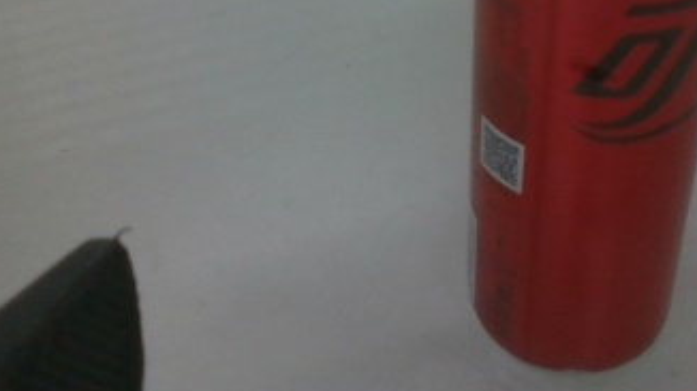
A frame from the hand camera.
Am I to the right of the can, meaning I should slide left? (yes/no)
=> No.
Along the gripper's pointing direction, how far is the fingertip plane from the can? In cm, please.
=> 8.1cm.
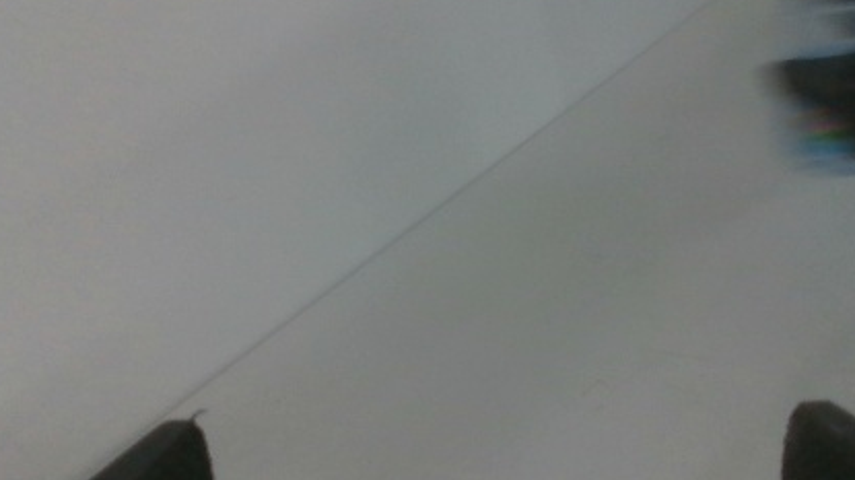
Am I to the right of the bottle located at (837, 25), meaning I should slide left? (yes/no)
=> No.
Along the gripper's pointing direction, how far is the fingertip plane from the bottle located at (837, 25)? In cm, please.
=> 38.5cm.
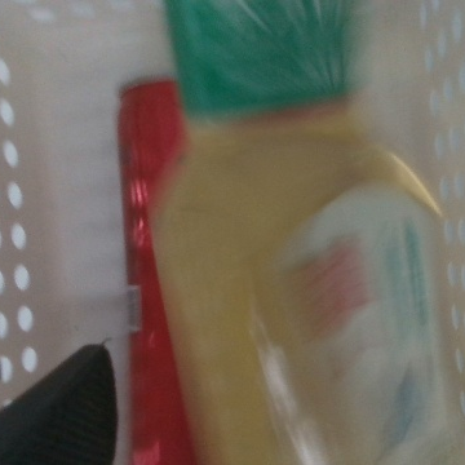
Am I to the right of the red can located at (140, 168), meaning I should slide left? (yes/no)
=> Yes.
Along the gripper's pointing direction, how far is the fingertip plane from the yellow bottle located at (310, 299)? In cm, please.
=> 8.7cm.
